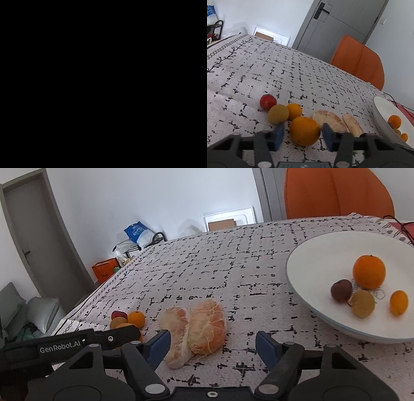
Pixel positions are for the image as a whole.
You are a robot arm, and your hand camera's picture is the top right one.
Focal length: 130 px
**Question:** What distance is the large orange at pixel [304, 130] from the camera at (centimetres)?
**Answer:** Approximately 13.5 cm.

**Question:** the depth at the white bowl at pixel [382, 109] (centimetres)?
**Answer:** Approximately 35.7 cm.

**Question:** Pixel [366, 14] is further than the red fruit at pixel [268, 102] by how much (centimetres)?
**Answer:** Approximately 134.4 cm.

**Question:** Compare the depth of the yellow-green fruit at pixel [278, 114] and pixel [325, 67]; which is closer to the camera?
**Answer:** The yellow-green fruit at pixel [278, 114].

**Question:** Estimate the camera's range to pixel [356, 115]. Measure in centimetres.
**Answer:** Approximately 28.4 cm.

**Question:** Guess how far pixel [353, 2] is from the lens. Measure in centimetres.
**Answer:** Approximately 142.8 cm.

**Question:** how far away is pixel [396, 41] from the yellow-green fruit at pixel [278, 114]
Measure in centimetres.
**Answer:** Approximately 149.0 cm.

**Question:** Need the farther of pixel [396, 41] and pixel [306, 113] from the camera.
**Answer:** Pixel [396, 41].

